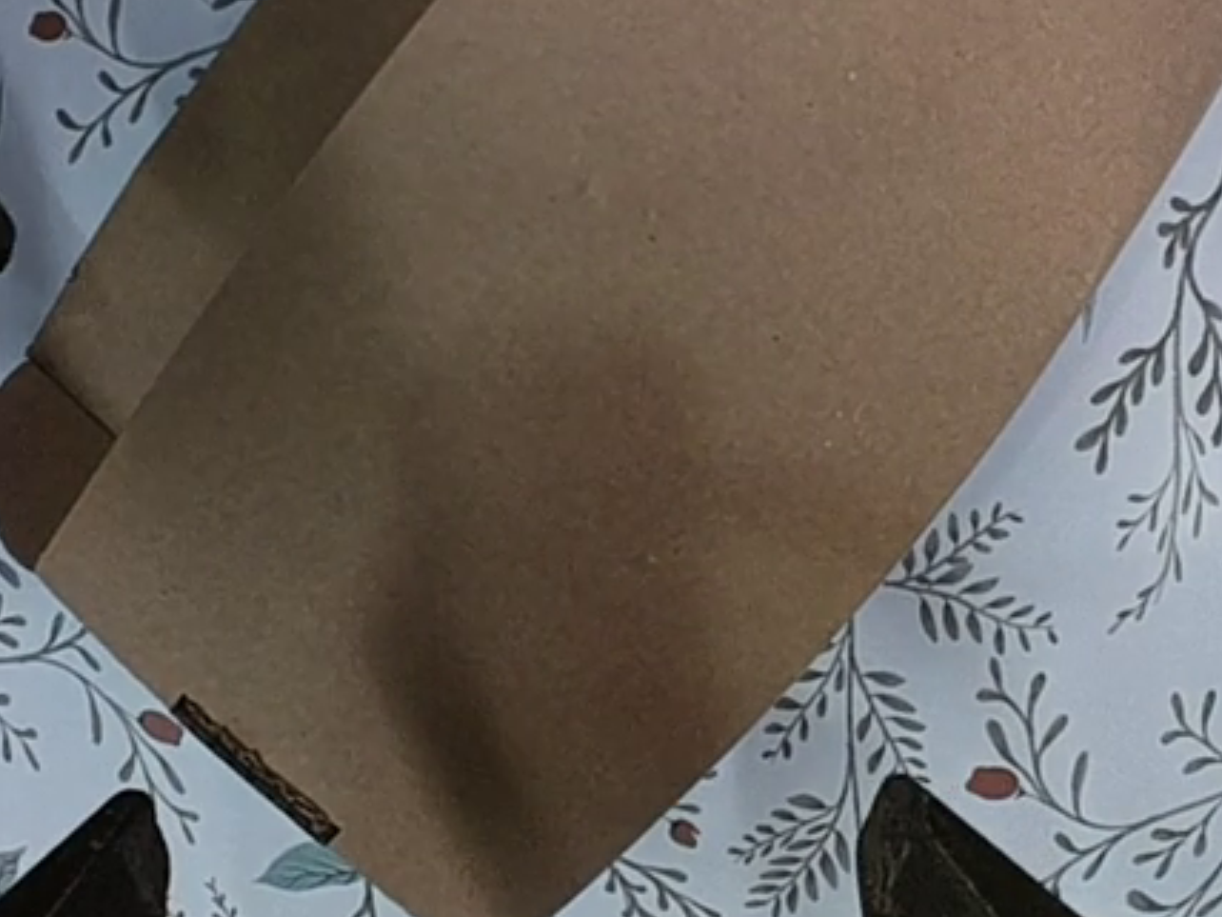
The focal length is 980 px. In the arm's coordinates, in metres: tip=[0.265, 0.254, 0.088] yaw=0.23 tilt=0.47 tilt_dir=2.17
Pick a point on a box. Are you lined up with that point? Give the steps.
Box: at (640, 204)
Going straight down, the gripper lands at: (550, 746)
Error right in the picture: about 0.013 m
Error up in the picture: about 0.070 m
Picture right, in the arm's axes = (cos(yaw), sin(yaw)) = (cos(0.23), sin(0.23)) = (0.974, 0.228)
Picture up, in the arm's axes = (-sin(yaw), cos(yaw)) = (-0.228, 0.974)
Move = error right * picture right + error up * picture up = 0.013 * (0.974, 0.228) + 0.070 * (-0.228, 0.974) = (-0.003, 0.071) m
Goal = tip + move = (0.265, 0.254) + (-0.003, 0.071) = (0.262, 0.325) m
Distance to move = sqrt((-0.003)^2 + 0.071^2) = 0.071 m
Lined up (within 0.02 m)? 0.071 >= 0.02, so no
